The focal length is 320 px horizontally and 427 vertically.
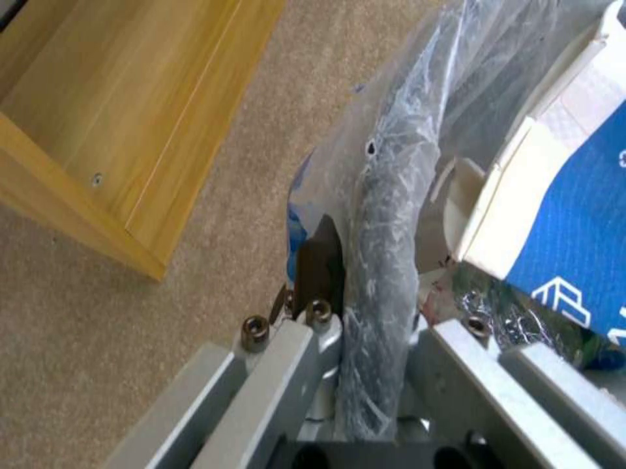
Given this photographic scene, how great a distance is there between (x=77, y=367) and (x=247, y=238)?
0.25m

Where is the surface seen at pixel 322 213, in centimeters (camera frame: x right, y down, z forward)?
(0.4, -0.7, 13.2)

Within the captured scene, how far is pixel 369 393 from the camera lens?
3.86 inches

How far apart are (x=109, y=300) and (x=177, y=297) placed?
0.337 ft

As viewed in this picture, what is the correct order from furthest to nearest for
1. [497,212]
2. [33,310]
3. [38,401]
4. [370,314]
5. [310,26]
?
[310,26]
[33,310]
[38,401]
[497,212]
[370,314]

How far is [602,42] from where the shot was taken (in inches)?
4.45

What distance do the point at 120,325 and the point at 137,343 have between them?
35 mm

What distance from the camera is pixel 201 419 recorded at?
2.82 inches

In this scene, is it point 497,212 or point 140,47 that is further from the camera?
point 140,47

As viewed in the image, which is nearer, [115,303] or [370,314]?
[370,314]

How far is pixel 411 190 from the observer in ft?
0.32

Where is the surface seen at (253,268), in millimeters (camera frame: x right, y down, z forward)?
(-76, 32, 410)

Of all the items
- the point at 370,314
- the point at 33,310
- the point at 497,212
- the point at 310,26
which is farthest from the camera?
the point at 310,26

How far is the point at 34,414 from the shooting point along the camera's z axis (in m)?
0.39

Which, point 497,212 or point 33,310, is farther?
point 33,310

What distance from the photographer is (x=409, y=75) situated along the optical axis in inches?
4.26

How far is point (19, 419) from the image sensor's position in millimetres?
386

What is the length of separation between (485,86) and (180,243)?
402 mm

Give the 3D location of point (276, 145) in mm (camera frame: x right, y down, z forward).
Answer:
(-52, -100, 473)

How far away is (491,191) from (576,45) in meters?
0.05

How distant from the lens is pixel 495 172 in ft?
0.41

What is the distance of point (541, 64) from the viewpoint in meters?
0.12

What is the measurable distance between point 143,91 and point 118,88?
0.04 metres
